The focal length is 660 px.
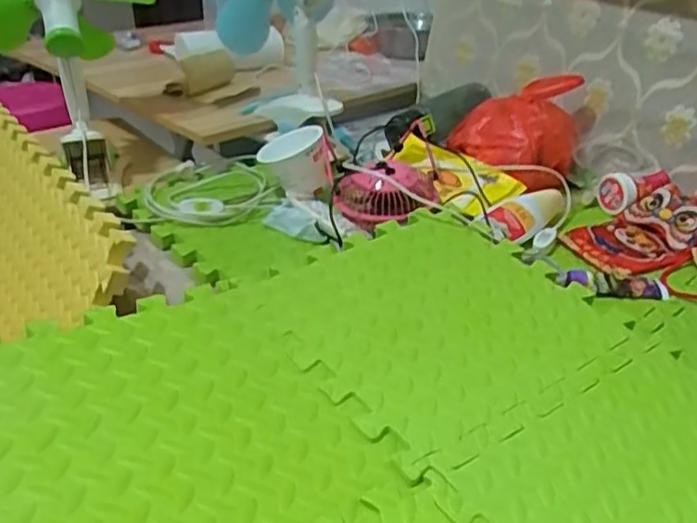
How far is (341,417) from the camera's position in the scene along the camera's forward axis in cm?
52.6

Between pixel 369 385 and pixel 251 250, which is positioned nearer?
pixel 369 385

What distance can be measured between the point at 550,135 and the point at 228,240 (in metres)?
0.457

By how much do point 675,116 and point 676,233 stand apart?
0.194m

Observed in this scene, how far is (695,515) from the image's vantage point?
0.457 metres

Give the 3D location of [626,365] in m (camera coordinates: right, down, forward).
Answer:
(0.244, 0.092, 0.584)

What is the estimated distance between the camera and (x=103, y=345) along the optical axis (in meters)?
0.560

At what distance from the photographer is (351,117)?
1.117 metres

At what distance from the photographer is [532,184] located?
34.45 inches

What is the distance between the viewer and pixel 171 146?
4.054 ft

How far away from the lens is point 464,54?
1.100 meters

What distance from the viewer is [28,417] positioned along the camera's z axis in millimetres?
480

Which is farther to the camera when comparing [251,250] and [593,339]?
[251,250]

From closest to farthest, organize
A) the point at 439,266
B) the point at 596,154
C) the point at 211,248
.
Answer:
the point at 439,266 → the point at 211,248 → the point at 596,154

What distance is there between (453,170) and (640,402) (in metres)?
0.445

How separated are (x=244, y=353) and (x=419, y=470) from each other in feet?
0.629

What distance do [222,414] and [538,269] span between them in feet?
1.234

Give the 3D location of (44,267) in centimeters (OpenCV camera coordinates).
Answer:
(-37.1, 0.7, 81.0)

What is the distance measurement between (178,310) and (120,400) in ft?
0.412

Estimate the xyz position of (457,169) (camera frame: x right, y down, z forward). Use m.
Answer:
(0.149, -0.127, 0.912)

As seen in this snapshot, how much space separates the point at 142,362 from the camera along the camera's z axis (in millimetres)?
552

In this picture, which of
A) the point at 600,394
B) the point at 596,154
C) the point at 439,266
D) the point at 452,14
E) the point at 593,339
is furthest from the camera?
the point at 452,14
